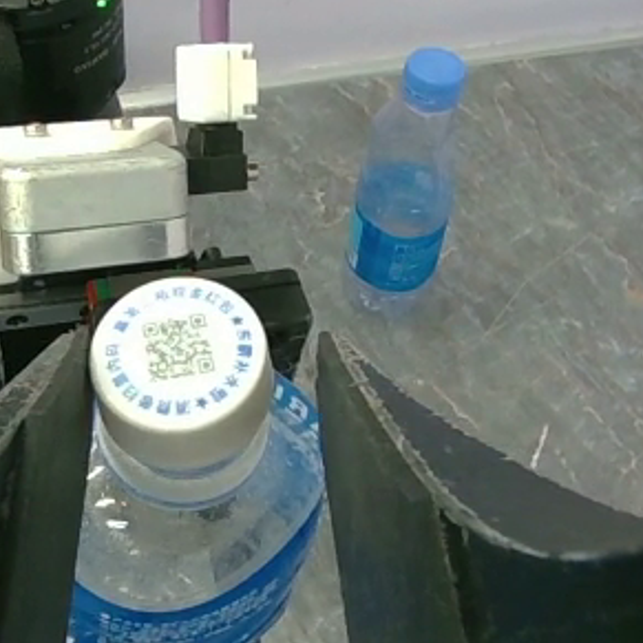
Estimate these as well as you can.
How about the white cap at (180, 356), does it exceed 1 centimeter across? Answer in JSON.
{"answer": true}
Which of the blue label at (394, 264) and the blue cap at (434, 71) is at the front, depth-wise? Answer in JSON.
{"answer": "blue cap"}
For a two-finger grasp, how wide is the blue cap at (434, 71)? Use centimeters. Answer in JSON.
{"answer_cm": 3.0}
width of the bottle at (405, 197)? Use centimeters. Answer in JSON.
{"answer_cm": 5.7}
